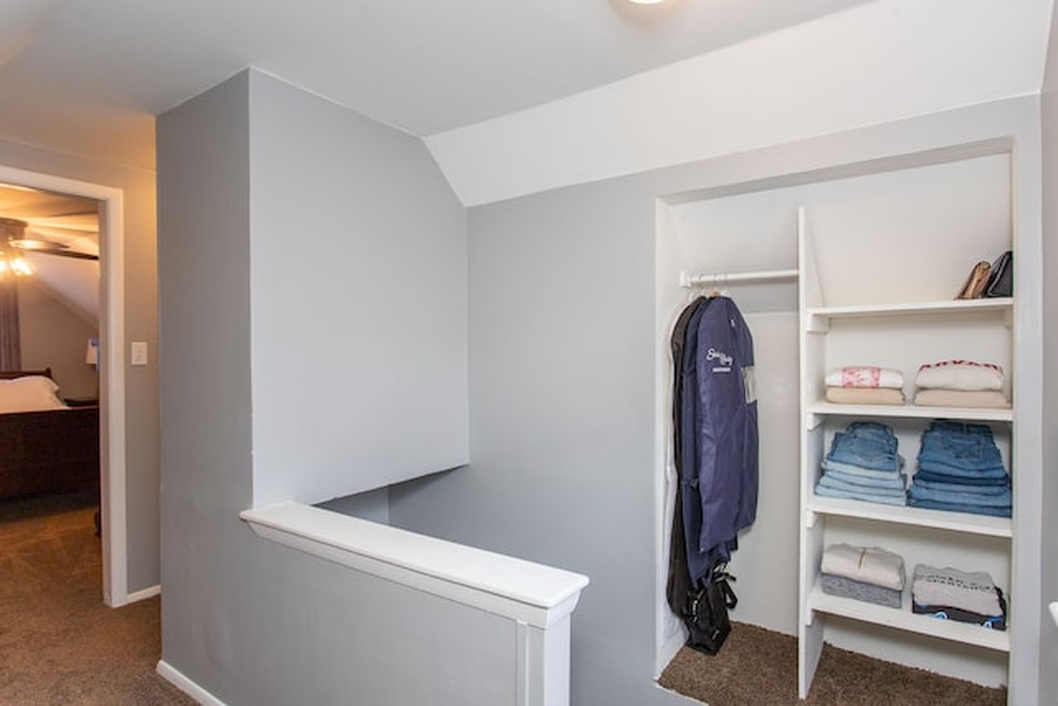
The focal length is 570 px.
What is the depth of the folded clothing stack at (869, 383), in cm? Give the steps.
Edge pixels: (824, 384), (903, 385)
Real size ~ 26.8 cm
Apparent size = sqrt((903 - 824)**2 + (385 - 384)**2) = 79 px
Distance = focal length * real size / apparent size = 570 * 26.8 / 79 = 193.4 cm
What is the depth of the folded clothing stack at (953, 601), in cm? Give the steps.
Edge pixels: (911, 585), (1006, 604)
Real size ~ 30.1 cm
Apparent size = sqrt((1006 - 911)**2 + (604 - 585)**2) = 97 px
Distance = focal length * real size / apparent size = 570 * 30.1 / 97 = 176.9 cm
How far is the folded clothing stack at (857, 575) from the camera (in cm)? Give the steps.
Edge pixels: (819, 565), (905, 581)
Real size ~ 29.3 cm
Apparent size = sqrt((905 - 819)**2 + (581 - 565)**2) = 87 px
Distance = focal length * real size / apparent size = 570 * 29.3 / 87 = 192.0 cm
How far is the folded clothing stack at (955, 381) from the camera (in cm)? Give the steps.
Edge pixels: (914, 383), (1005, 385)
Real size ~ 27.9 cm
Apparent size = sqrt((1005 - 914)**2 + (385 - 383)**2) = 91 px
Distance = focal length * real size / apparent size = 570 * 27.9 / 91 = 174.8 cm
